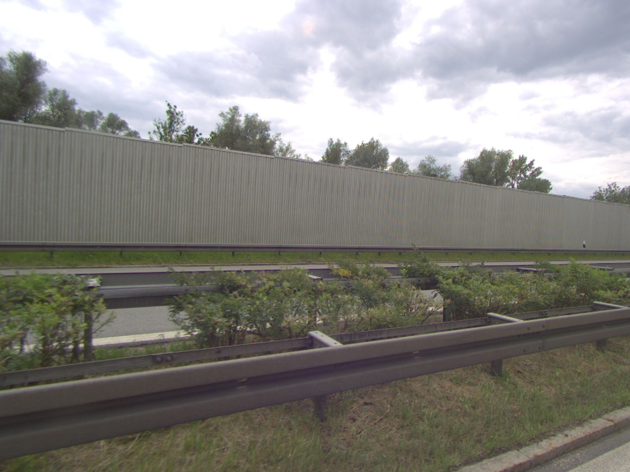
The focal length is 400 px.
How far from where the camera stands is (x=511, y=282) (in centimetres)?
504

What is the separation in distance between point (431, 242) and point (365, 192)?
18.4 feet

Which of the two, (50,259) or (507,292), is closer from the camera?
(507,292)

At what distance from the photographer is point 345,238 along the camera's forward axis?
2039cm

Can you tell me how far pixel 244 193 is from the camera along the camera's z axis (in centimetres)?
1766

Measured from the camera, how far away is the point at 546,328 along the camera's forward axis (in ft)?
12.3

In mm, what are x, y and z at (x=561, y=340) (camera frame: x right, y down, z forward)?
(2353, 959, 3775)

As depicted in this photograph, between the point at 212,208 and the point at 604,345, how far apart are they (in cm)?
1467

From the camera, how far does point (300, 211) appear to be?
62.5 feet

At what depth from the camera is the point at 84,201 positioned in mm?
14721

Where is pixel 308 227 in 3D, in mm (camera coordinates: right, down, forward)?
(-301, -380, 19348)

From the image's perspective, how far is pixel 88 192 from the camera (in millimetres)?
14782

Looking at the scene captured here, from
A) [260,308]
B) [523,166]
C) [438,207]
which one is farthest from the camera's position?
[523,166]

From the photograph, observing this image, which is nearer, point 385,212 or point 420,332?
point 420,332

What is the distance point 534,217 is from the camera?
28.6m

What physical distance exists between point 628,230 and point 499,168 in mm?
30987

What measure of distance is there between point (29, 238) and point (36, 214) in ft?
6.89

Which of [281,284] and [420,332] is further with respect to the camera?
[281,284]

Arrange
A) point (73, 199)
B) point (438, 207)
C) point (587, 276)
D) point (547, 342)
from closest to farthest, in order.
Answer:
point (547, 342) → point (587, 276) → point (73, 199) → point (438, 207)

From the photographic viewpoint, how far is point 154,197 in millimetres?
15867

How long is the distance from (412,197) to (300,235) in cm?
742

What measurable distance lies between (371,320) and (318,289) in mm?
530

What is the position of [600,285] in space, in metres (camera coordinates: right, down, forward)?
(3.99, 0.66, 5.51)
